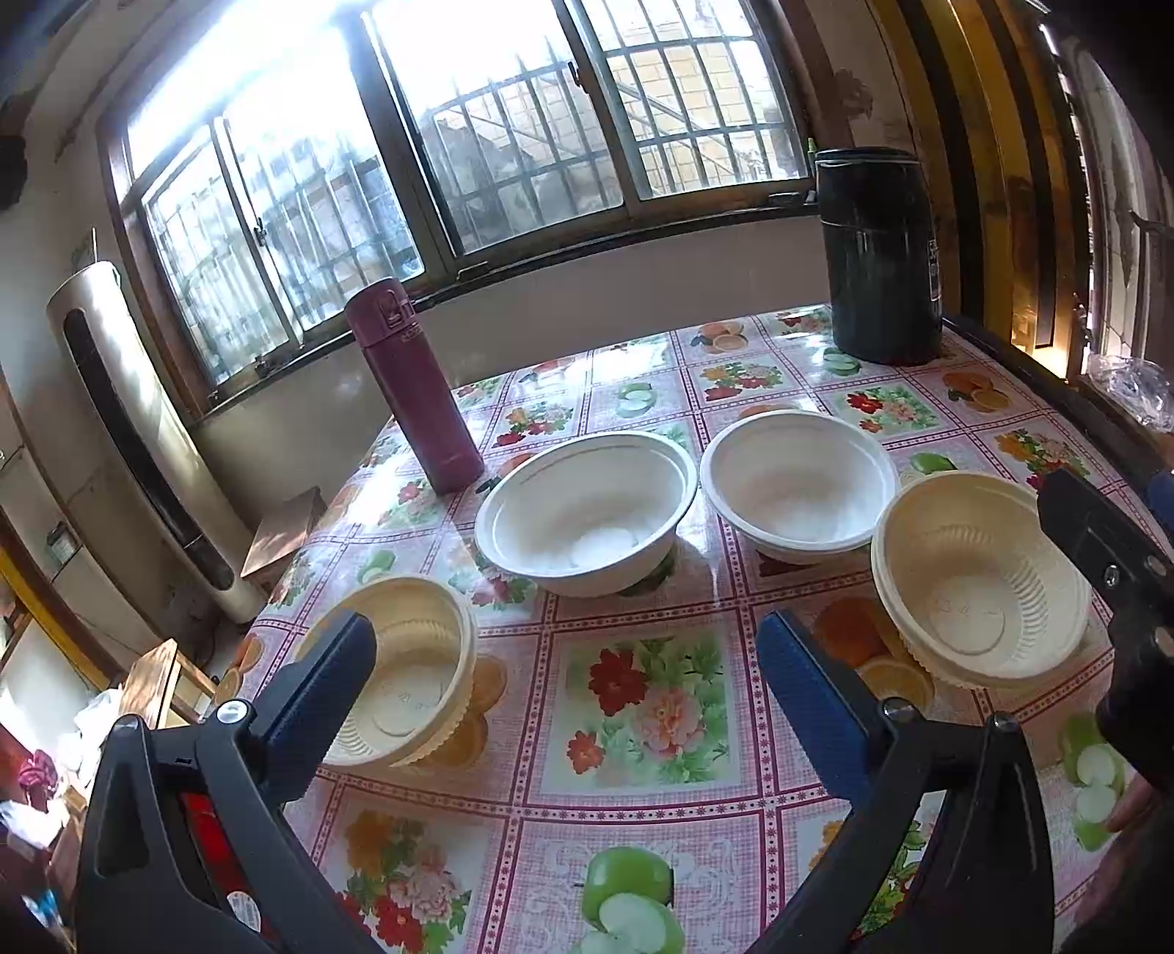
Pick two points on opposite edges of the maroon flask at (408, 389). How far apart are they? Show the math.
Real size: about 6.1 cm
Edges: (386, 400), (443, 374)
Apparent size = sqrt((443 - 386)^2 + (400 - 374)^2) = 63 px
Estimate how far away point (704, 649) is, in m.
0.233
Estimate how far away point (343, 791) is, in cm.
21.0
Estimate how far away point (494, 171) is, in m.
1.212
